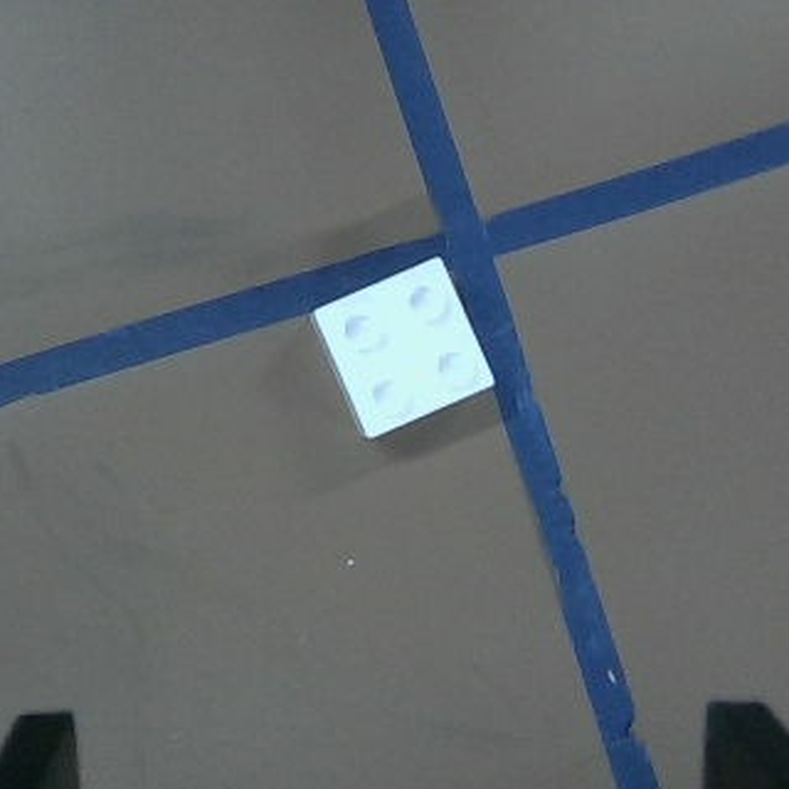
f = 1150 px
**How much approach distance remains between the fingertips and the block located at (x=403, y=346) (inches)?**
4.2

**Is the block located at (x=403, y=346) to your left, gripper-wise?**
no

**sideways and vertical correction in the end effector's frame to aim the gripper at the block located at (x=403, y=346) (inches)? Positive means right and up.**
(0.4, 1.7)

